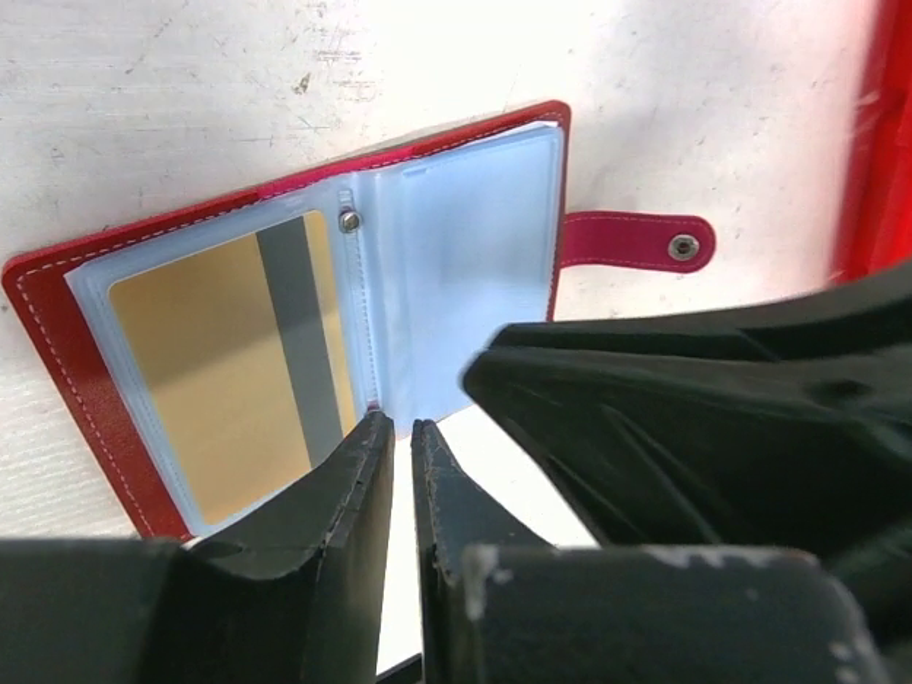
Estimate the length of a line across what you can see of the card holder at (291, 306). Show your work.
Real size ≈ 15.9 cm
Edges: (74, 416), (564, 168)
Size in the image = √((564 − 74)² + (416 − 168)²) = 549 px
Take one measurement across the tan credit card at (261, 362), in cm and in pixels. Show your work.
Real size ≈ 5.4 cm
Edges: (155, 407), (341, 330)
Size in the image = √((341 − 155)² + (407 − 330)²) = 201 px
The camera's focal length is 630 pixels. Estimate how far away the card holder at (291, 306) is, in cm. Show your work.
Depth = focal length × real size ÷ size in the image = 630 × 15.9 ÷ 549 = 18.2 cm
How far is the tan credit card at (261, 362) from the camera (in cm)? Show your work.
Depth = focal length × real size ÷ size in the image = 630 × 5.4 ÷ 201 = 16.9 cm
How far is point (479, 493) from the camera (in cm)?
9.6
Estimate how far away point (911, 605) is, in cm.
11.3
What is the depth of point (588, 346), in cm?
15.9
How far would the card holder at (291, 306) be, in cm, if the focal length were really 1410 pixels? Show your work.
Depth = focal length × real size ÷ size in the image = 1410 × 15.9 ÷ 549 = 40.8 cm
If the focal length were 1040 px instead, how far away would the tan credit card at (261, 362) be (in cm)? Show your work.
Depth = focal length × real size ÷ size in the image = 1040 × 5.4 ÷ 201 = 27.9 cm
